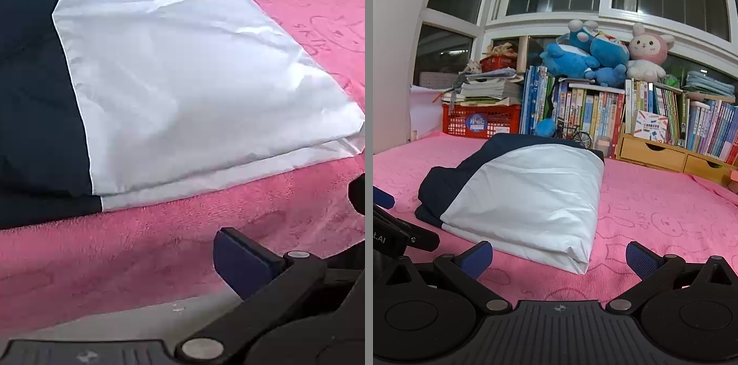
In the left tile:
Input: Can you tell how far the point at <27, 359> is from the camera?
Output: 0.057 meters.
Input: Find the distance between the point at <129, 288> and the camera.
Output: 0.180 meters.
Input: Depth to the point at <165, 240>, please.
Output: 0.192 meters.
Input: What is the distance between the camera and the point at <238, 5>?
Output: 0.266 meters.
